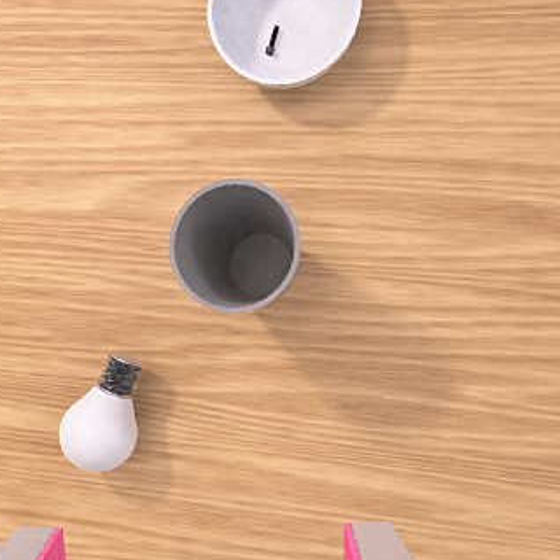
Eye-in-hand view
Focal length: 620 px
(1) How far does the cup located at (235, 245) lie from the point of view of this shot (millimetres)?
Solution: 442 millimetres
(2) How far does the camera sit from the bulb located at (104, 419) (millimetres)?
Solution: 402 millimetres
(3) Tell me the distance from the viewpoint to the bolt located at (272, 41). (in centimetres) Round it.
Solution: 45 centimetres
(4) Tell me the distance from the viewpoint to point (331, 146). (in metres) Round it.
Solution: 0.45 metres
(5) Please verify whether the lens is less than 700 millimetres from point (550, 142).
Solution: yes
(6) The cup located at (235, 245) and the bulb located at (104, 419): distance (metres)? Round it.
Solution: 0.15 metres
